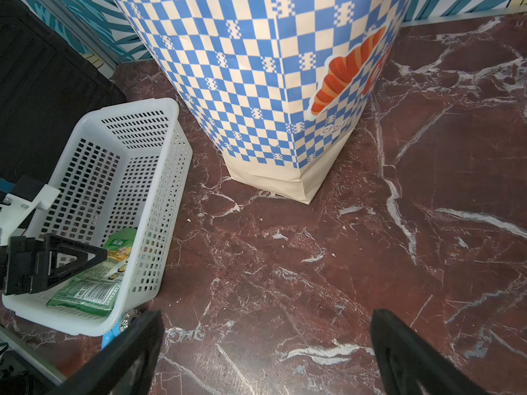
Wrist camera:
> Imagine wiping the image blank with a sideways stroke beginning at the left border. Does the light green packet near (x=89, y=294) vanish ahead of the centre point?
yes
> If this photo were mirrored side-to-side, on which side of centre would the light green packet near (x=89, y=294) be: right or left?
right
